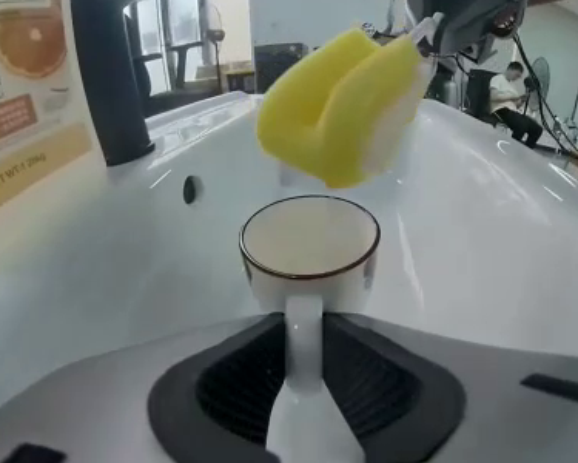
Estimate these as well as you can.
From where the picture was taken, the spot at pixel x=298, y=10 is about 234 centimeters away.
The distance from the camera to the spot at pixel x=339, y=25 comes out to 237 centimeters.
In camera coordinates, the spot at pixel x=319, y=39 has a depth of 254 centimeters.
